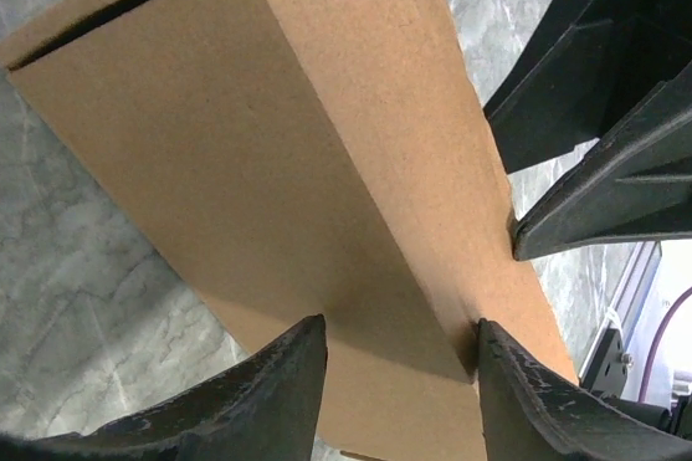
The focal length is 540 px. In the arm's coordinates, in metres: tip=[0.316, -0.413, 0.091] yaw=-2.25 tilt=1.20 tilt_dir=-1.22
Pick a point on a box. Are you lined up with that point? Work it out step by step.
Box: pixel (250, 88)
Where the gripper would land if lowered straight down: (400, 328)
Error right in the image ≈ -0.055 m
Error up in the image ≈ 0.049 m
Image right, in the arm's axes = (cos(yaw), sin(yaw)) = (cos(-2.25), sin(-2.25)) = (-0.628, -0.778)
Image up, in the arm's axes = (-sin(yaw), cos(yaw)) = (0.778, -0.628)
Move = error right · image right + error up · image up = -0.055 · (-0.628, -0.778) + 0.049 · (0.778, -0.628) = (0.073, 0.012) m
Goal = tip + move = (0.316, -0.413) + (0.073, 0.012) = (0.389, -0.401) m
Distance to move = √(0.073² + 0.012²) = 0.074 m
Lined up (within 0.02 m)? 0.074 ≥ 0.02, so no
